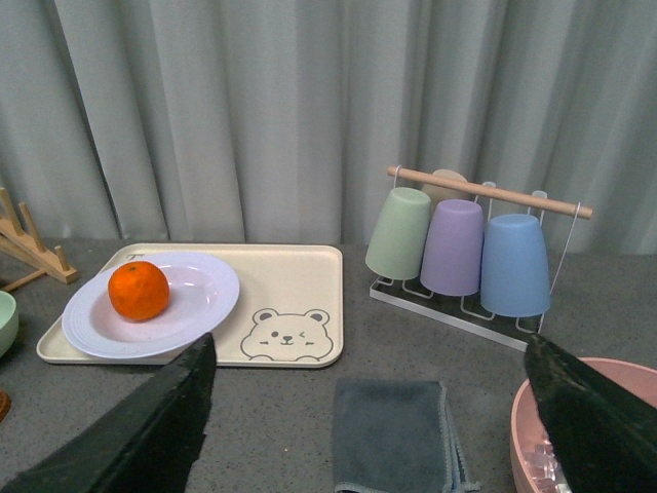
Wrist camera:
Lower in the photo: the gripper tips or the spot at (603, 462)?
The spot at (603, 462).

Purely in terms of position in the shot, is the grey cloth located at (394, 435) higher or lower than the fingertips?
Lower.

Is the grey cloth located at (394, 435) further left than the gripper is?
Nope.

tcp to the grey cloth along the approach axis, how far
Approx. 18.0 cm.

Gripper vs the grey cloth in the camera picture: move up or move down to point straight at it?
Down.

